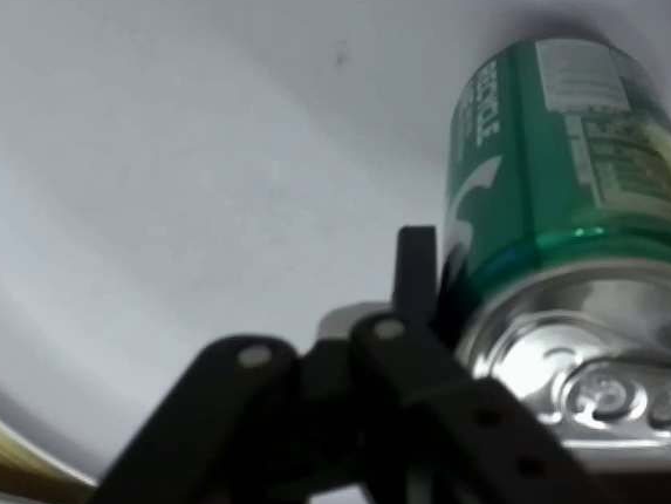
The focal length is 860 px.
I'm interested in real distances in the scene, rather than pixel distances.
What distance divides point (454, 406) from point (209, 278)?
189 millimetres

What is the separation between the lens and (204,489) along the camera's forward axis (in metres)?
0.097

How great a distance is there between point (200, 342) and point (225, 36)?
0.105m

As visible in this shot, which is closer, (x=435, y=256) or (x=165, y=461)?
(x=165, y=461)

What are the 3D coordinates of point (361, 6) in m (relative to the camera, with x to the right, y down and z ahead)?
(0.007, -0.066, 0.229)

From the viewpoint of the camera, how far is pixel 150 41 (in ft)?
0.809

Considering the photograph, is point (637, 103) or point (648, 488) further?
point (637, 103)

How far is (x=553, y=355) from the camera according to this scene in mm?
135

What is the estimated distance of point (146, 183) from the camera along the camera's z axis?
26.8cm

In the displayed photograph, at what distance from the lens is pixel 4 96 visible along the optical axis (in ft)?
0.865

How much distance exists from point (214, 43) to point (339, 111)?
0.129 ft

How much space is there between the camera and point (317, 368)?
125mm

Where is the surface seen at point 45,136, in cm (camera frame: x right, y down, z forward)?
(-8.7, -3.5, 26.7)

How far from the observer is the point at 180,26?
0.242m

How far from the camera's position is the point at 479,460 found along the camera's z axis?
3.56 inches

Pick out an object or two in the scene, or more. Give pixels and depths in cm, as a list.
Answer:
- grey plate (141, 73): 25.1 cm
- green can (609, 170): 14.6 cm

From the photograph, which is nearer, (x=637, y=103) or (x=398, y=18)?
(x=637, y=103)

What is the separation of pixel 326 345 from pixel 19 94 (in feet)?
0.562
